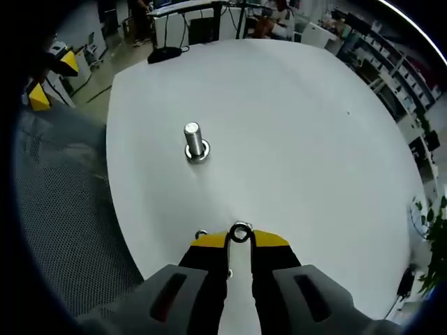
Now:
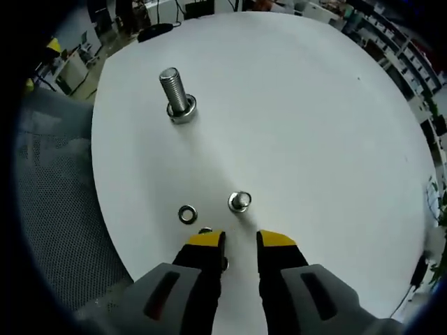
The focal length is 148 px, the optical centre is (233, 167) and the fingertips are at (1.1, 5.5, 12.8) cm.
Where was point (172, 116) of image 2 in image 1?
[189, 158]
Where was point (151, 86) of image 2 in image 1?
[163, 114]
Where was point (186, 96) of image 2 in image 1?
[202, 142]
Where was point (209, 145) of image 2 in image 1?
[220, 185]
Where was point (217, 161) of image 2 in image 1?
[226, 198]
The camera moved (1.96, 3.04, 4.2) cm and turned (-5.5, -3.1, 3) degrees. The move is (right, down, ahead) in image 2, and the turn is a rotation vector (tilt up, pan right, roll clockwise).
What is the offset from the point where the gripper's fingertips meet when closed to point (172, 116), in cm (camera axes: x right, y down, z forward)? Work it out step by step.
In image 1: (189, 158)
Lens distortion: too large to triangulate
Depth by eye ≈ 15.2 cm
Right of the camera ≈ -6.9 cm
Down from the camera ≈ -5.7 cm
From the fingertips = (right, down, depth) - fingertips = (-6.9, -5.7, 15.2) - (1.1, 5.5, 12.8) = (-8.0, -11.2, 2.4) cm
Is that point where the fingertips would close? no
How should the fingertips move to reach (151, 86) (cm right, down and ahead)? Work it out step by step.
In image 1: (163, 114)
Lens distortion: too large to triangulate
Depth by eye ≈ 18.5 cm
Right of the camera ≈ -13.3 cm
Down from the camera ≈ -13.1 cm
From the fingertips = (right, down, depth) - fingertips = (-13.3, -13.1, 18.5) - (1.1, 5.5, 12.8) = (-14.4, -18.6, 5.7) cm
Is that point where the fingertips would close? no
